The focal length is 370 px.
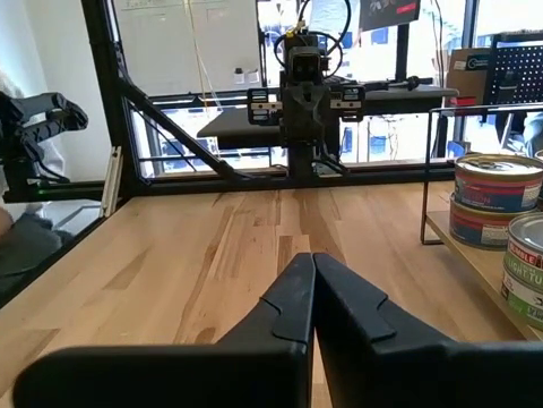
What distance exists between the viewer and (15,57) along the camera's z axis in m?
2.238

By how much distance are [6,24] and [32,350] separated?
256.2 centimetres

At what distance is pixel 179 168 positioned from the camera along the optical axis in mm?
782

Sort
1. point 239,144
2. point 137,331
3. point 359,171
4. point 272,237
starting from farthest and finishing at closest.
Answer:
1. point 239,144
2. point 359,171
3. point 272,237
4. point 137,331

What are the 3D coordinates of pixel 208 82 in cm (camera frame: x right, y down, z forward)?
(-48.5, -94.3, 285.1)

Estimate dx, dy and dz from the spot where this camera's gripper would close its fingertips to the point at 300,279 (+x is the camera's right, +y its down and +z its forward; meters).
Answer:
(-0.007, -0.001, -0.024)

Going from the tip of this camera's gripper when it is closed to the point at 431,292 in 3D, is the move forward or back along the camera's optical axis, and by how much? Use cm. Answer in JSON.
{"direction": "forward", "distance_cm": 27.4}

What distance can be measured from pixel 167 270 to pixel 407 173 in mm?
493

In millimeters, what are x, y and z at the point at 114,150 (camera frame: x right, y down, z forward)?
(-309, -106, 730)

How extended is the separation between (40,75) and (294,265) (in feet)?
9.790

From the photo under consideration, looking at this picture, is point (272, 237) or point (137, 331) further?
point (272, 237)

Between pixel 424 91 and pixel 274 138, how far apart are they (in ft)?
1.553

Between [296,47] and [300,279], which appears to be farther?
[296,47]

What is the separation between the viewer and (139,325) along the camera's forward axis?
36.9 cm

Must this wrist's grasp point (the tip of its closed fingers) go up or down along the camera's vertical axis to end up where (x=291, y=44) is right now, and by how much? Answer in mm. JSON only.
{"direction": "up", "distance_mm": 271}

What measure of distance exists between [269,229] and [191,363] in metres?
0.524

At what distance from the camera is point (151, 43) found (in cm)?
281.6

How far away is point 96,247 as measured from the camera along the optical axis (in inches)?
21.43

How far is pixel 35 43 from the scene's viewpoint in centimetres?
248.7

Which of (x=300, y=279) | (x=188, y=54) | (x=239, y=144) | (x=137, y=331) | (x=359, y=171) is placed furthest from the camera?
(x=188, y=54)

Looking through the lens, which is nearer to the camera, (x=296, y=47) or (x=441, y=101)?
(x=296, y=47)

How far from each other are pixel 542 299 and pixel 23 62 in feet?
9.365

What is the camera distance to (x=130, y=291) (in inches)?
16.87

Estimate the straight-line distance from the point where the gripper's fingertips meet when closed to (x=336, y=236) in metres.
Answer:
0.421

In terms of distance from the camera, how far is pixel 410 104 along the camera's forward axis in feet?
3.363

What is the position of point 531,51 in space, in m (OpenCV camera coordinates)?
(1.441, -0.845, 1.968)

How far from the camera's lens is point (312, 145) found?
0.686 meters
